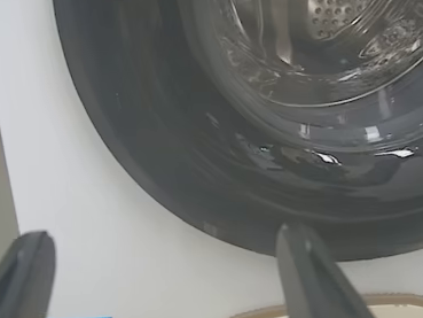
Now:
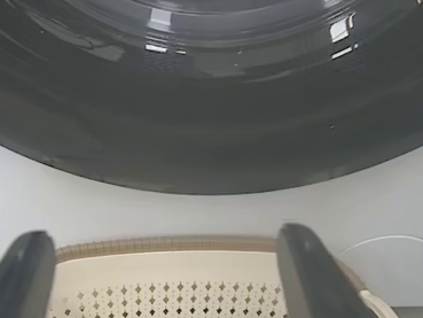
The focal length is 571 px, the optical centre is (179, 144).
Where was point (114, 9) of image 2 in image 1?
[282, 128]
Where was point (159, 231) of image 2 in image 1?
hidden
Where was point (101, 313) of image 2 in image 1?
out of view
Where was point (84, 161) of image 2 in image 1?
[269, 239]
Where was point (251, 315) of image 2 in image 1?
out of view
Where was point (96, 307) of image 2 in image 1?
out of view
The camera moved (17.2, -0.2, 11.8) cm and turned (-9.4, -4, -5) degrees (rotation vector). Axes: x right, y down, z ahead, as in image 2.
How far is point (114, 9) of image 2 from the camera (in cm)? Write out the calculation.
Match in image 1: (282, 128)
Lens distortion: small
Corrected for the turn = (282, 128) rotated by (9.4, 4, 5) degrees = (331, 43)
Shift in x = 331 − 114 = 217 px
Pixels from centre = 331 − 179 = 152 px
Depth = (focal length × move right − pixels from centre × move ahead) ÷ shift = (571 × 17.2 − 152 × 11.8) ÷ 217 = (9821.2 − 1793.6) ÷ 217 = 8027.6 ÷ 217 = 37.0 cm
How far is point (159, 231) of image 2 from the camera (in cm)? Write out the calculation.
Match in image 1: hidden, so can't triangulate
Estimated depth ≈ 47.4 cm
